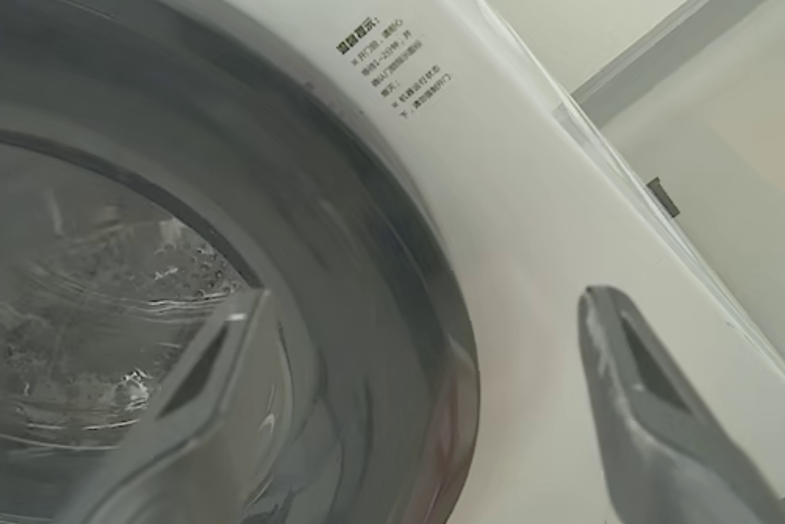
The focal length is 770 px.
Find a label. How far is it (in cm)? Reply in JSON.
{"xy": [380, 47], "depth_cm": 35.4}
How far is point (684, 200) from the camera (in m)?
0.93
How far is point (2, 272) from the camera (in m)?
0.44
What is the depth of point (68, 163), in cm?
36.8
